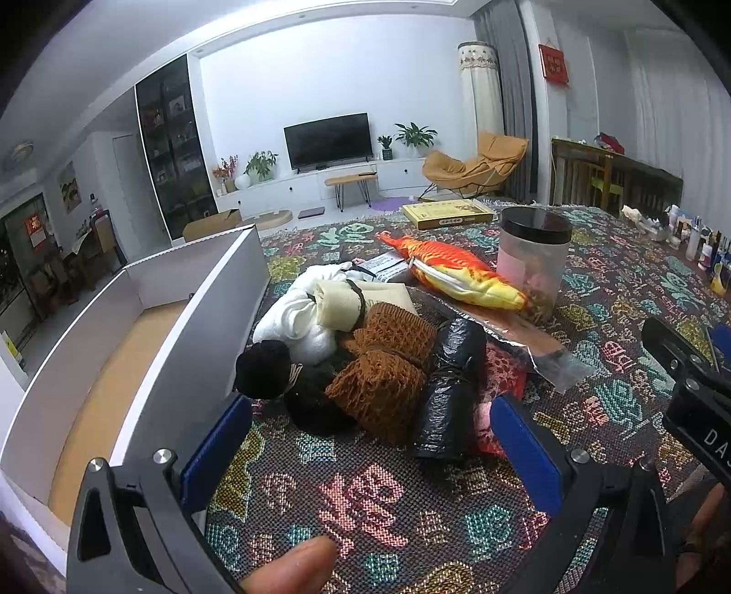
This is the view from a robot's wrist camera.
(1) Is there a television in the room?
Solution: Yes, there is.
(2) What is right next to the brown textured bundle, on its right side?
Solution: A shiny black roll is right next to it.
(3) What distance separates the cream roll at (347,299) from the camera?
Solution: 10.5 inches.
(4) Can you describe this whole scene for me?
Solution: A table with a colorful patterned cloth holds a pile of rolled bundles, an orange and yellow fish-shaped item, a clear jar with a dark lid and an open white box. Behind it is a bright living room with a TV, potted plants and a tan lounge chair. Dark gripper jaws with blue pads reach in from the bottom.
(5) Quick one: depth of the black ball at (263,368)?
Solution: 9.1 inches.
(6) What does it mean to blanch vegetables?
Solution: Boil them briefly, then cool them quickly in ice water.
